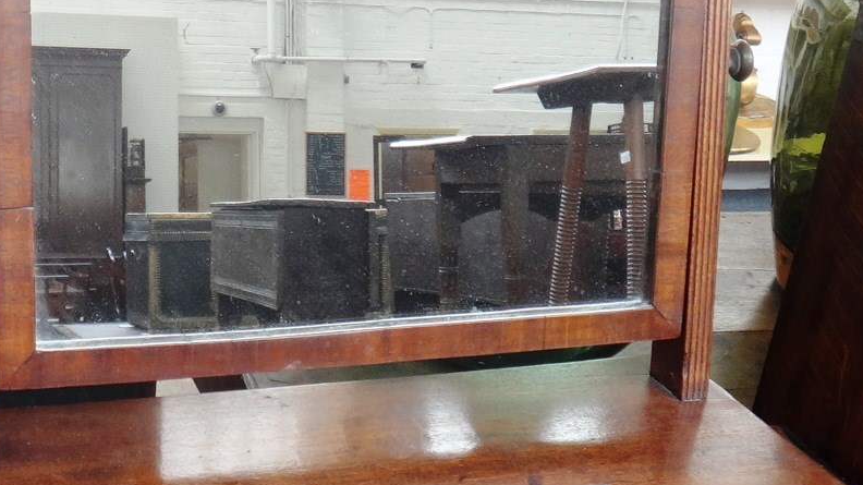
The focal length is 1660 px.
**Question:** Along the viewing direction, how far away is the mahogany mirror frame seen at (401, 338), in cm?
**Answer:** 102.8cm

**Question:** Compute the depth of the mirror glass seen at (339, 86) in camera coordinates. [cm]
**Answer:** 99.9cm

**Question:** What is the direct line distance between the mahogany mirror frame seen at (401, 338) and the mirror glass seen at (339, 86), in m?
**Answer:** 0.159m

